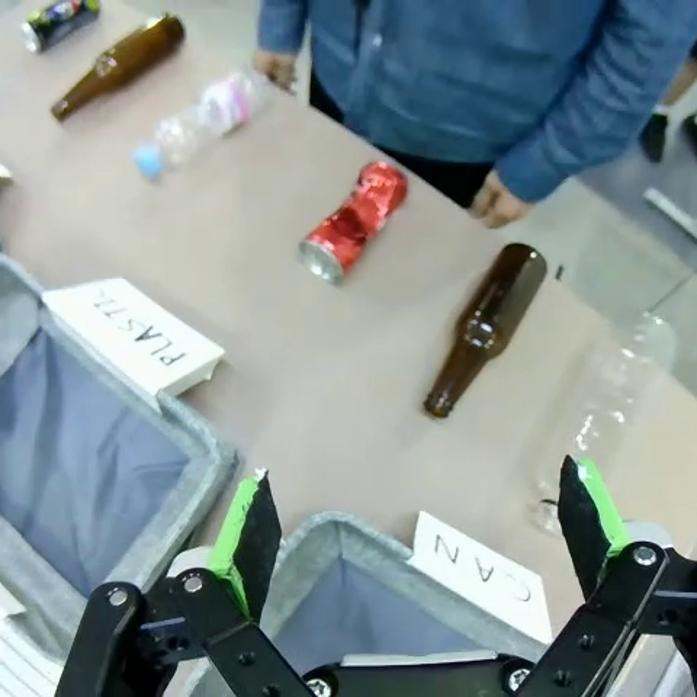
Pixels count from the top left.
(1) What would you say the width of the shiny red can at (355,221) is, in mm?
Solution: Maybe 43 mm.
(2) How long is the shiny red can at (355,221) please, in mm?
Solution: Looks like 132 mm.
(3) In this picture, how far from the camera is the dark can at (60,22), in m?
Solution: It's roughly 0.506 m from the lens.
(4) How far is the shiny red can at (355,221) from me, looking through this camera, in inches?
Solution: Roughly 19.0 in.
